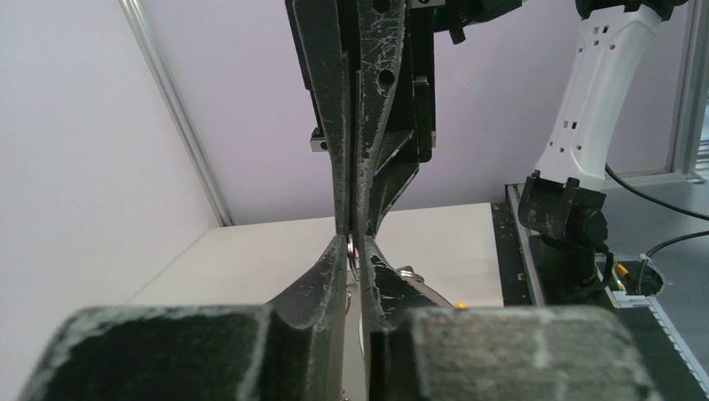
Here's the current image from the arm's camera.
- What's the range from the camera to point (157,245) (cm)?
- Approximately 79.5 cm.
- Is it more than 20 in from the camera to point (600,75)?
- no
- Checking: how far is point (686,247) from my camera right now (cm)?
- About 48.6 cm from the camera.
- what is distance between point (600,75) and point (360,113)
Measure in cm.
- Roughly 35.6 cm in a straight line.
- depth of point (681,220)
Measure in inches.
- 21.2 in.
